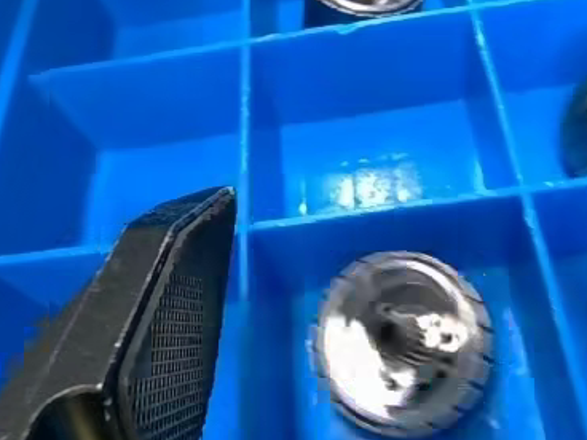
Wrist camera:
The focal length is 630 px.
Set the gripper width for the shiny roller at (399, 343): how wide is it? Just about 3.4 cm.
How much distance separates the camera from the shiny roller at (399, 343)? I'd say 11.9 cm.
